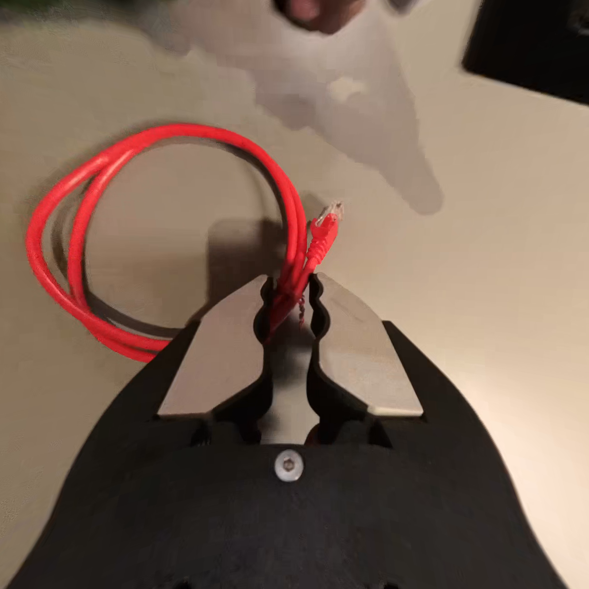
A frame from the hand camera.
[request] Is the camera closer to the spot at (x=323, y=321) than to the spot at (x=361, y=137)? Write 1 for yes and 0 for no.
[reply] 1
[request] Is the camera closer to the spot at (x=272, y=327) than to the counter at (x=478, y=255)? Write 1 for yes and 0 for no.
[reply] 1
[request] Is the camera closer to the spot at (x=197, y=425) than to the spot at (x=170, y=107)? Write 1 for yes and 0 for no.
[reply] 1
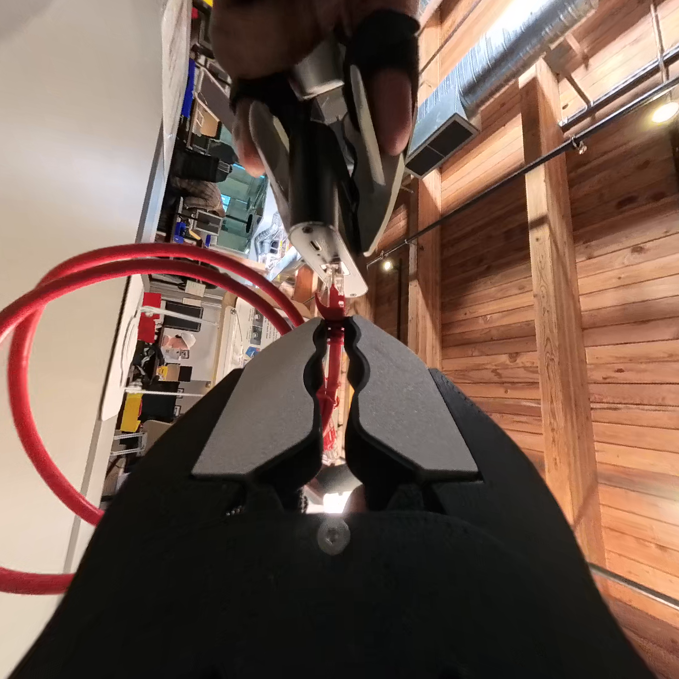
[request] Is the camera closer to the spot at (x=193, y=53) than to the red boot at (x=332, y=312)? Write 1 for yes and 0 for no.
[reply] 0
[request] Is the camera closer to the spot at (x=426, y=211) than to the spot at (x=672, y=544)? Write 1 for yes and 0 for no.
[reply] 0
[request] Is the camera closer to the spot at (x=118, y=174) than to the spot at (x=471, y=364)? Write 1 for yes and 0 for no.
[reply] 1
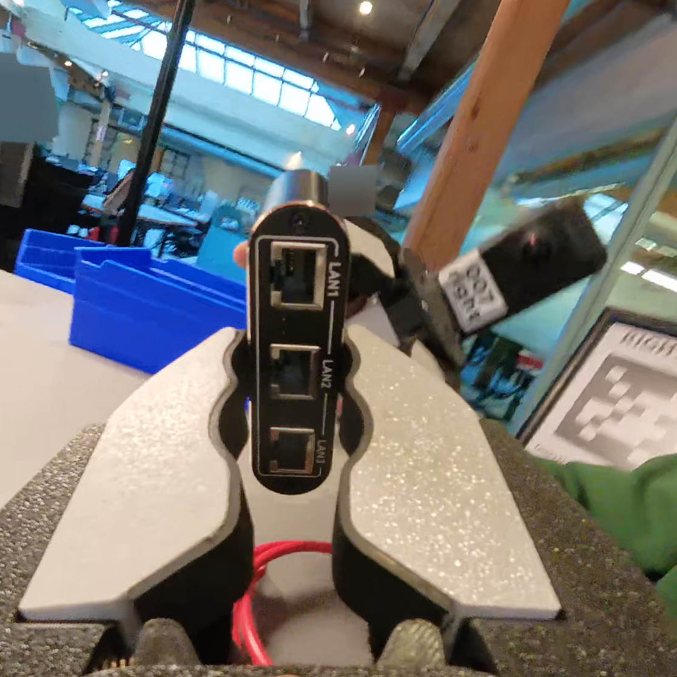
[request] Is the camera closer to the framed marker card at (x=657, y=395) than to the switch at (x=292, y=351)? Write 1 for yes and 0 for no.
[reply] 0
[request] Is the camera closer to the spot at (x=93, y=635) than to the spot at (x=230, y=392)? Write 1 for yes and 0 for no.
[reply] 1
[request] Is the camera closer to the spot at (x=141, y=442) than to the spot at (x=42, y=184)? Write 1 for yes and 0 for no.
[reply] 1
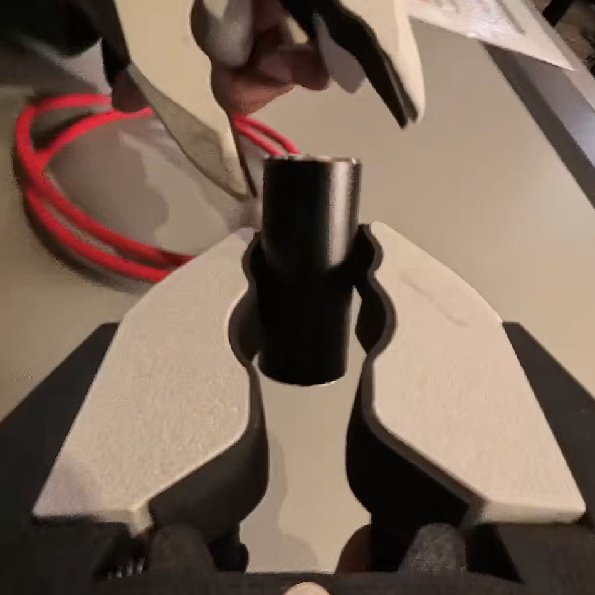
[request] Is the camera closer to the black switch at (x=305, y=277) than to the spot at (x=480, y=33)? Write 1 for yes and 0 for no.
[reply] 1
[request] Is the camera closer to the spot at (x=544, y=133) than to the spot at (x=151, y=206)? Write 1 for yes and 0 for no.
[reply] 0
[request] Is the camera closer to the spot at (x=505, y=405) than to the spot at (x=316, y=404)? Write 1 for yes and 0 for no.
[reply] 1
